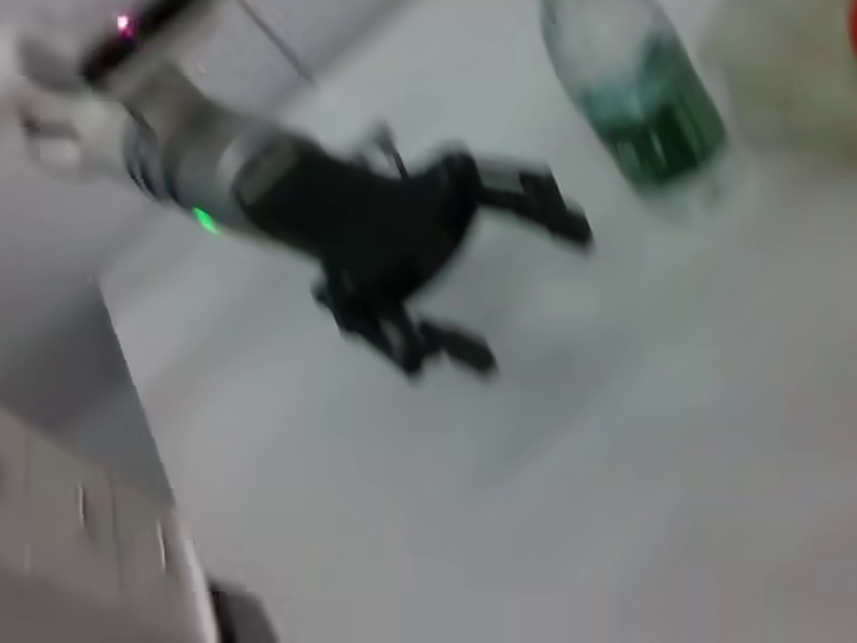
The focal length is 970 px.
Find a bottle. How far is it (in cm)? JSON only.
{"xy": [624, 66], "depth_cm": 44.5}
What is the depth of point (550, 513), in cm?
44.4
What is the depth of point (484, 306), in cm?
56.0
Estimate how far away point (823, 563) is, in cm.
36.5
